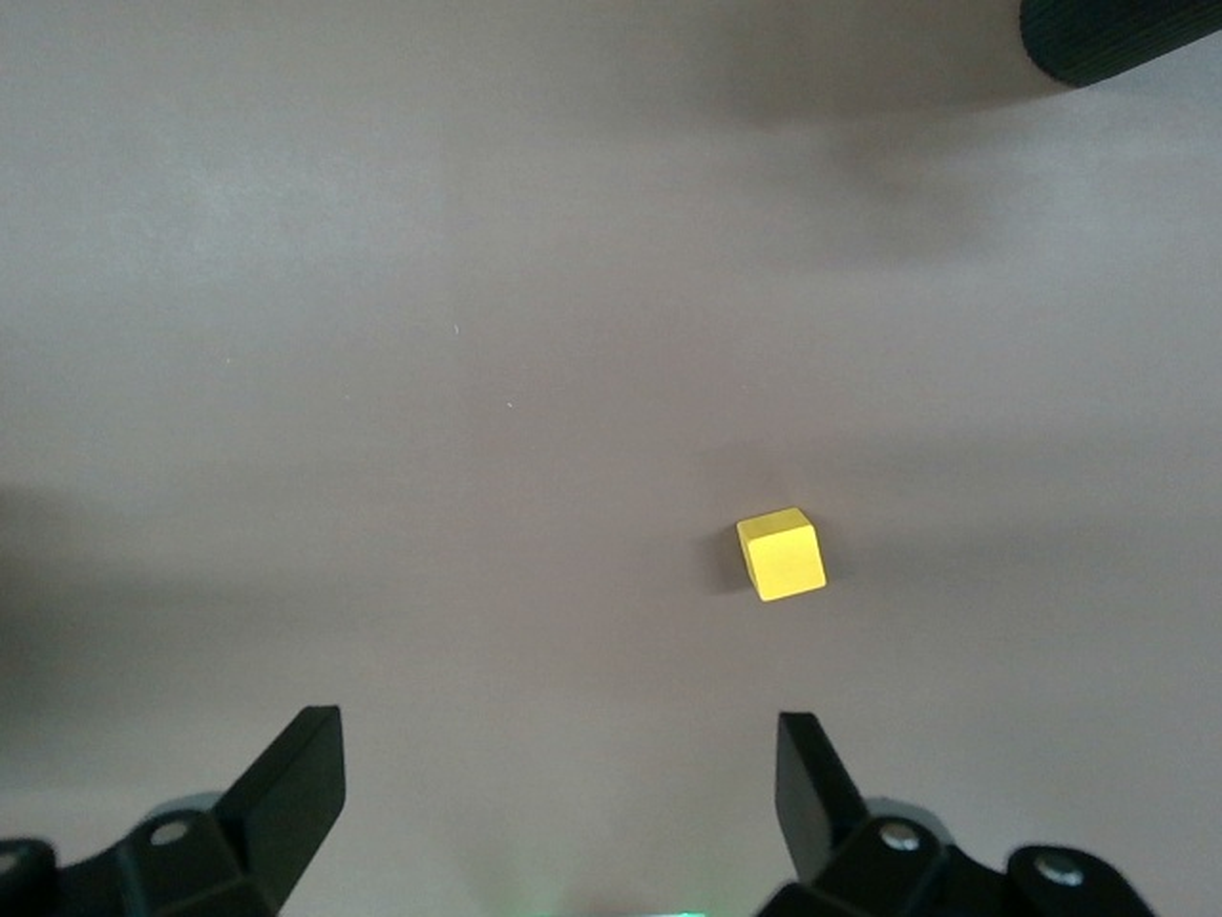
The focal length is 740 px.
To grasp the yellow block, the gripper must open about 2.0 in.
The camera depth at the yellow block is 20.6 in.
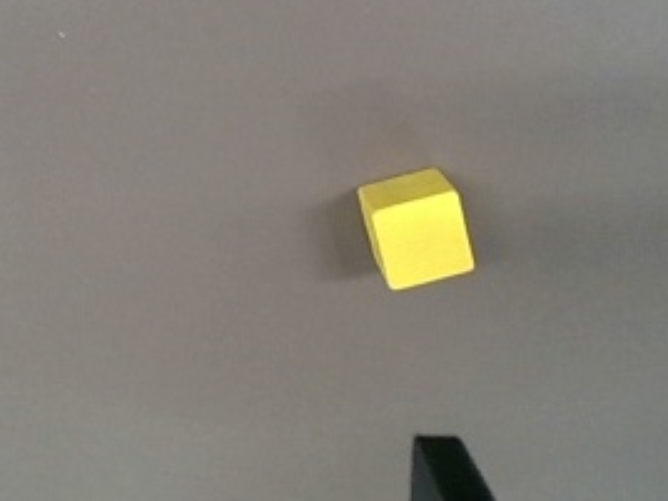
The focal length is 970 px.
The camera depth at the yellow block is 20.6 in.
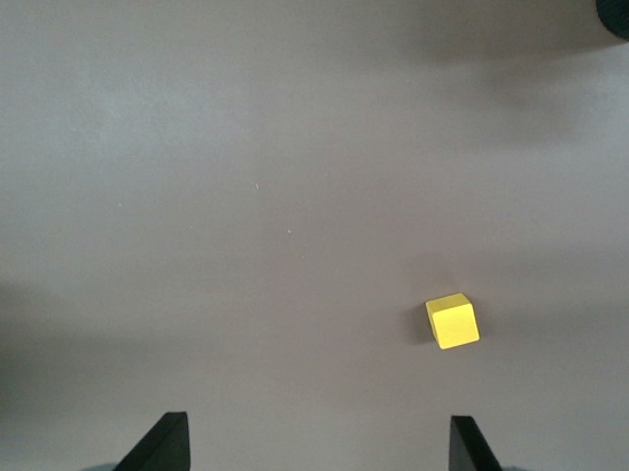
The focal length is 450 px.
The camera depth at the yellow block is 20.6 in.
